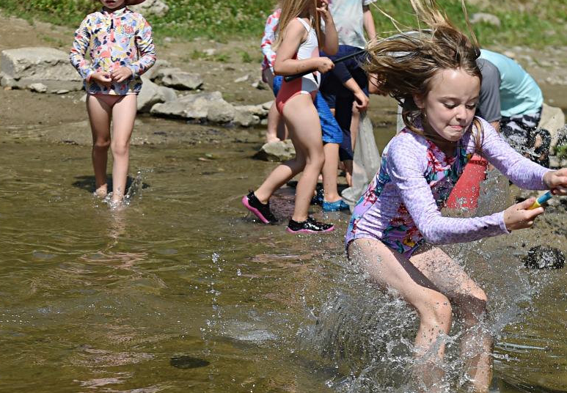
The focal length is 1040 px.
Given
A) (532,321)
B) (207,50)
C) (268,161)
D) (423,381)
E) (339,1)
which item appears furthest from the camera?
(207,50)

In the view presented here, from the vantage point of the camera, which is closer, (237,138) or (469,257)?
(469,257)

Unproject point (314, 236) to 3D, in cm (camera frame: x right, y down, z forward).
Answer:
(21, 28, 722)

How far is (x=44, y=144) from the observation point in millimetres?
9988

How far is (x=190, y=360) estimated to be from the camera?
4663mm

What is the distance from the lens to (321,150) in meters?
7.39

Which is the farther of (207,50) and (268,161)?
(207,50)

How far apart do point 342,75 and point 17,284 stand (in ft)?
10.0

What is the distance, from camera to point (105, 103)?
311 inches

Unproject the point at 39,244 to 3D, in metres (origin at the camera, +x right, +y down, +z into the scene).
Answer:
(-1.54, 0.30, 6.61)

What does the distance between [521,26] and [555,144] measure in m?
9.53

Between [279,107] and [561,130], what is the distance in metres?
3.82

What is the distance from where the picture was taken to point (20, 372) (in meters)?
4.41

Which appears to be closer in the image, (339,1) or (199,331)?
(199,331)

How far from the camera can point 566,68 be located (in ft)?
54.1

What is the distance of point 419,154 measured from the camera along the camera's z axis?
435 centimetres

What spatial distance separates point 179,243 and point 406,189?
286 centimetres

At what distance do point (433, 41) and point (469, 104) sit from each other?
0.32 metres

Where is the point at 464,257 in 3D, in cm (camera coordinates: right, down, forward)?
(108, 36, 615)

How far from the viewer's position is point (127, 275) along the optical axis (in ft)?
19.7

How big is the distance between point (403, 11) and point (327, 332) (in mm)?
13341

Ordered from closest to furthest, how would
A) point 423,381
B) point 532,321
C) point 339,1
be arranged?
point 423,381 < point 532,321 < point 339,1

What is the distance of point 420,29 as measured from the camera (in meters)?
4.64
